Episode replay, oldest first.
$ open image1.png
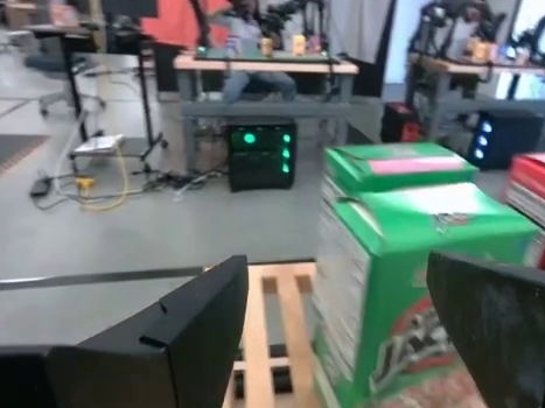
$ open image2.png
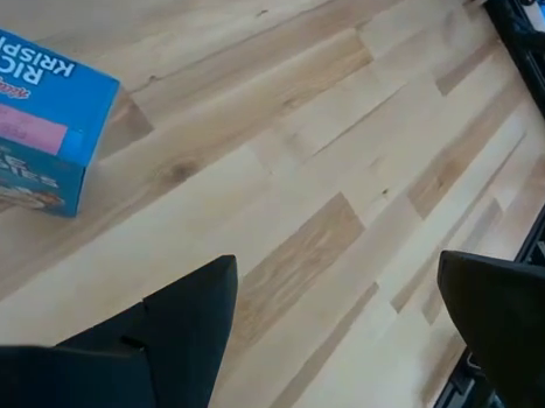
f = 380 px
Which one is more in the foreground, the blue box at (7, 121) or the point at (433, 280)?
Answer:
blue box at (7, 121)
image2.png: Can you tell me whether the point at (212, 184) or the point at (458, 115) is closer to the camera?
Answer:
point at (212, 184)
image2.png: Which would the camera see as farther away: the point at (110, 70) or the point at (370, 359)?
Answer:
point at (370, 359)
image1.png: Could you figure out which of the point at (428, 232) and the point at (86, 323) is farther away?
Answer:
point at (86, 323)
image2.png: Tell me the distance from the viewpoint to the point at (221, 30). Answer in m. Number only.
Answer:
0.3
